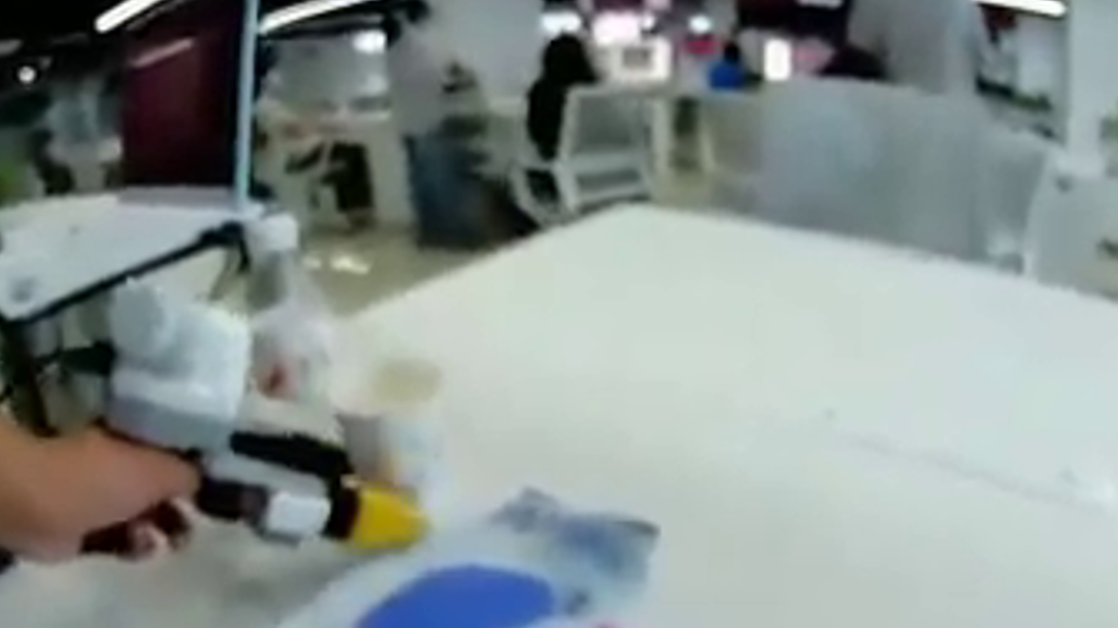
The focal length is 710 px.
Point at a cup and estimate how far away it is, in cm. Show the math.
Location: (405, 462)
Opposite edges: (342, 427), (438, 427)
Size in pixels = 438 − 342 = 96 px
Real size ≈ 5.4 cm
Depth = focal length × real size / size in pixels = 710 × 5.4 / 96 = 39.9 cm
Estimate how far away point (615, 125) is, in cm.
276.7
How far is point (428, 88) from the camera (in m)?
3.486
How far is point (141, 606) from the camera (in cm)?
36.9
